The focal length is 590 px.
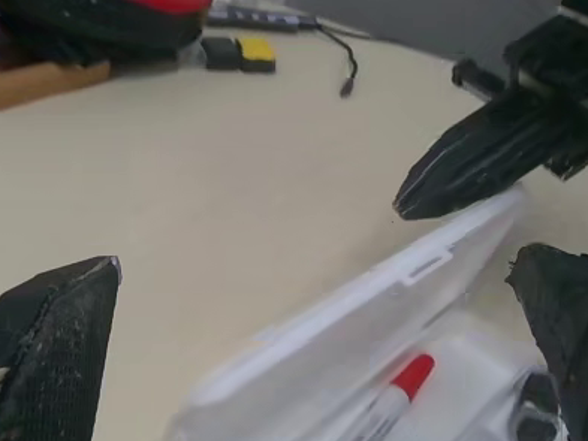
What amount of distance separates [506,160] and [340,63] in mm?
506

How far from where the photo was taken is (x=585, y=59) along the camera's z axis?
234 millimetres

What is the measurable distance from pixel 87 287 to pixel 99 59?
561 mm

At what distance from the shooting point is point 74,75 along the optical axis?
58.1cm

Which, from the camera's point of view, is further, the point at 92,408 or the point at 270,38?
the point at 270,38

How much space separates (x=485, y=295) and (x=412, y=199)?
0.141 metres

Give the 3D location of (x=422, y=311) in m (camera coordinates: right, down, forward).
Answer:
(0.063, 0.045, 0.292)

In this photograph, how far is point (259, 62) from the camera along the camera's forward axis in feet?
2.182

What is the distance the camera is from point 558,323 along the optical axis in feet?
0.293

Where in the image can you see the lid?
(349, 325)

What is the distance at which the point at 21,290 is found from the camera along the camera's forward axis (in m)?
0.079

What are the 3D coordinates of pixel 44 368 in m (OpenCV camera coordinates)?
(-0.029, 0.018, 0.069)

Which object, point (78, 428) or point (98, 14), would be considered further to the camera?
point (98, 14)

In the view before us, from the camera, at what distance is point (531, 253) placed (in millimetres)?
100

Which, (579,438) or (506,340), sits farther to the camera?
(506,340)

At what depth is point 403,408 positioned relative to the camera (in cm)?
28.4

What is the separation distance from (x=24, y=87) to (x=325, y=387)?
1.422 ft

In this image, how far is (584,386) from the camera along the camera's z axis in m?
0.083
